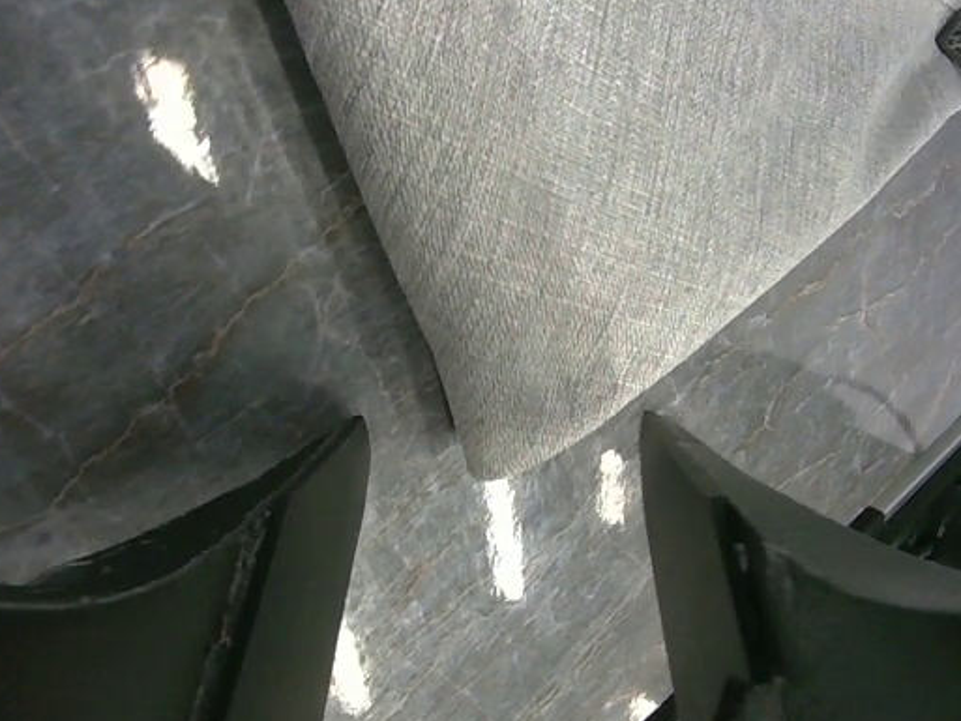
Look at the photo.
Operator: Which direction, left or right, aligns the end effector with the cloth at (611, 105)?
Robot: right
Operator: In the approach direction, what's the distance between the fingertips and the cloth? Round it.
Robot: 5 centimetres
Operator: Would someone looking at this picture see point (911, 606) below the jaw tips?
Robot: yes
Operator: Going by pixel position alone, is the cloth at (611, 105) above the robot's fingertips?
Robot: yes
